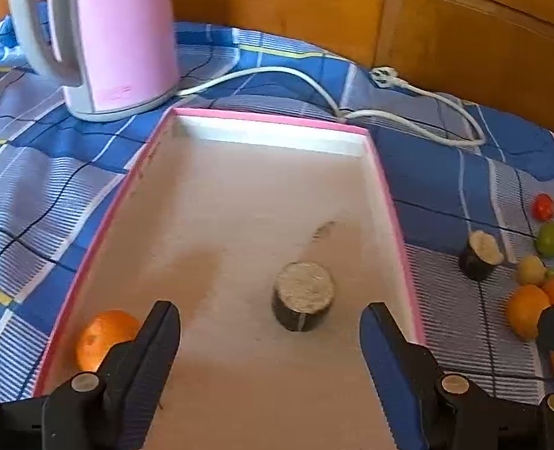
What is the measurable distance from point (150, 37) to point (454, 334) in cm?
38.1

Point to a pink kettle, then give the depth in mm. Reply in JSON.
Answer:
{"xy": [106, 8], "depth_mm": 289}

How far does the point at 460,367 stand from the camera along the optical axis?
0.669 feet

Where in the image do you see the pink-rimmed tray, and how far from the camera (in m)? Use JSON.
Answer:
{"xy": [292, 201], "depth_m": 0.297}

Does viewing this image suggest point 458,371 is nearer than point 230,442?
No

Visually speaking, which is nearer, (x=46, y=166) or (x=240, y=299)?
(x=240, y=299)

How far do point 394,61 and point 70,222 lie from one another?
46.7 cm

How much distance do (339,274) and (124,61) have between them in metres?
0.29

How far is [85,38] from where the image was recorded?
0.980 feet

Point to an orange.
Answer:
(103, 337)

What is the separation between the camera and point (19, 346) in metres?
0.18

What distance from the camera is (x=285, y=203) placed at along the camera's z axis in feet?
0.97

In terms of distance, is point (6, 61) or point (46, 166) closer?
point (46, 166)

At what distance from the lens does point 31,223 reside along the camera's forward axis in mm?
253

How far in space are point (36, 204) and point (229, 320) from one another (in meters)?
0.19

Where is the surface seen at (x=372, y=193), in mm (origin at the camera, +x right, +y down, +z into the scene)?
(77, -25, 299)

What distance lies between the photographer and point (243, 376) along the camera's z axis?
191 millimetres

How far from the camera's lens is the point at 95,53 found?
0.31m

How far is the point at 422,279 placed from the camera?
0.26 metres

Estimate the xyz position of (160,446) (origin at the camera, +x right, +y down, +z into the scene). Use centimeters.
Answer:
(-5.6, 10.9, 15.6)
